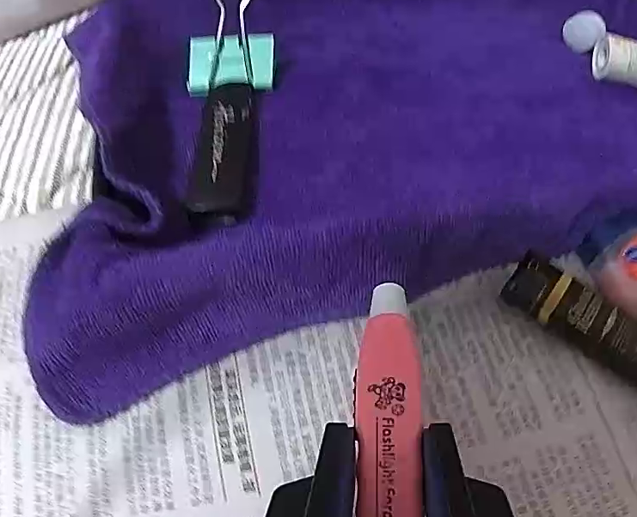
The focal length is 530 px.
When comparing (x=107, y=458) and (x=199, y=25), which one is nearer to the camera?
(x=107, y=458)

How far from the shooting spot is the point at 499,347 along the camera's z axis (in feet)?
0.548

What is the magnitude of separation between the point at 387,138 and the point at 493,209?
0.256 feet

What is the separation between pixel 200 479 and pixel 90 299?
6.0 cm

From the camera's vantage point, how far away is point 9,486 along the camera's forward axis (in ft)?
0.443

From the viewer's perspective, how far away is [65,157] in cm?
22.8

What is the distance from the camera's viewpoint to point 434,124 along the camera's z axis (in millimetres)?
229

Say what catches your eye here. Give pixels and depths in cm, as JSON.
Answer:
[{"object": "black stick", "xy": [223, 156], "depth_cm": 20.0}, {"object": "purple towel", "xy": [437, 156], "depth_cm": 21.6}, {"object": "newspaper", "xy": [51, 440], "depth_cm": 14.6}, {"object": "small spool", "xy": [624, 62], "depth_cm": 24.4}, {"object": "green clip", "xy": [233, 62], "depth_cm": 23.8}, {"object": "pink flashlight pen", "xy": [386, 440], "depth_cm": 10.9}]

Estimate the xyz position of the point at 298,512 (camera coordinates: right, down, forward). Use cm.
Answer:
(-0.4, 4.4, 8.5)

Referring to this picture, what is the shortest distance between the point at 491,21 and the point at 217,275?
253 mm

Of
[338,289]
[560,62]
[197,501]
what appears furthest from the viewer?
[560,62]

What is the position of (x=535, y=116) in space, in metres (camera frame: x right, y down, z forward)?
(0.105, -0.072, 0.238)

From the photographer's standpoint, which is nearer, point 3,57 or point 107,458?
point 107,458

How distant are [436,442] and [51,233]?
0.171 metres

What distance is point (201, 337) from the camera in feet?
0.516

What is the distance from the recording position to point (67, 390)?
0.481 feet

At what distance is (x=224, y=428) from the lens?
0.151 meters

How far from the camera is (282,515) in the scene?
0.084 metres
